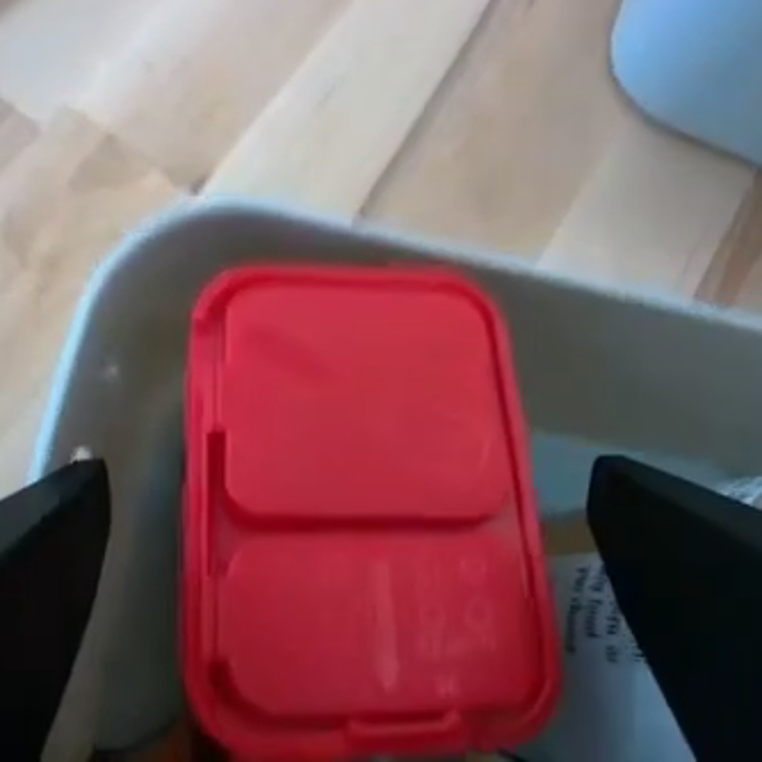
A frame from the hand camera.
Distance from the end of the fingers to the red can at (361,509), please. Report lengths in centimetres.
Roughly 1.5 cm.
